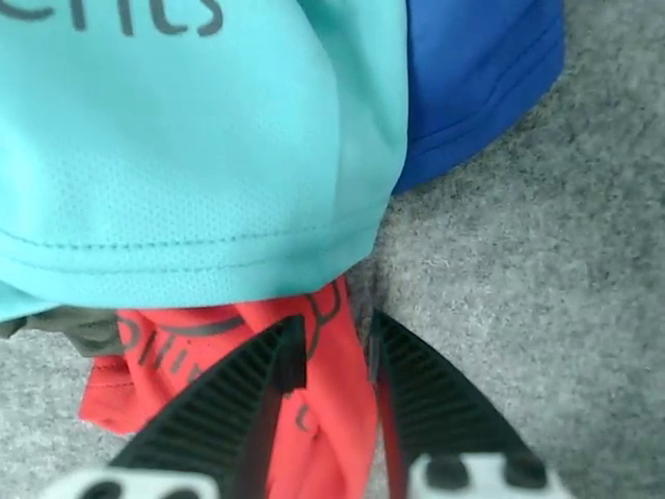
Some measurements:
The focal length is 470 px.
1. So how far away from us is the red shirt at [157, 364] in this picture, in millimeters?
About 149 mm.
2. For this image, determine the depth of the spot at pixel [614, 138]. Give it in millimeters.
165 mm from the camera.
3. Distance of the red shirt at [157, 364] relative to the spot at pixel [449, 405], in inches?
My estimate is 3.8 in.
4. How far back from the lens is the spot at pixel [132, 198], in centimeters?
It's about 9.5 cm away.
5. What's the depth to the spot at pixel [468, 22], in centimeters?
Somewhere near 12.9 cm.
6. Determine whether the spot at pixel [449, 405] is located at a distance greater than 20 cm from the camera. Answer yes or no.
No
